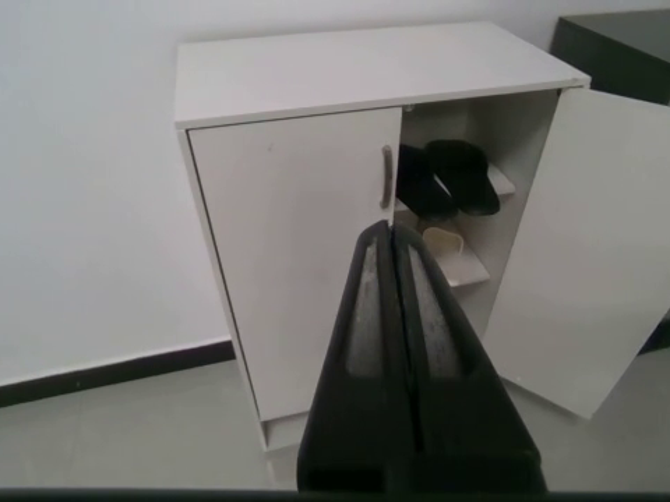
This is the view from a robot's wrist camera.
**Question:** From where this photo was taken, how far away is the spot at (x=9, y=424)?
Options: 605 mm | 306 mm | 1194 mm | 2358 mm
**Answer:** 1194 mm

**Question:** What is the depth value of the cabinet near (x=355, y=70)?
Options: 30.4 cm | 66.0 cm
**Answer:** 66.0 cm

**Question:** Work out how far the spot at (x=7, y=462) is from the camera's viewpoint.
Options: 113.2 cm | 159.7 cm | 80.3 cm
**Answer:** 113.2 cm

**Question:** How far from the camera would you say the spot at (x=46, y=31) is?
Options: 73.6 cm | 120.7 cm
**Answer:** 73.6 cm

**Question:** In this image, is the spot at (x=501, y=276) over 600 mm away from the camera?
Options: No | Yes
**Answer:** Yes

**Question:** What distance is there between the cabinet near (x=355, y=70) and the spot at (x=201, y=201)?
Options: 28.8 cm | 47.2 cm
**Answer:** 28.8 cm

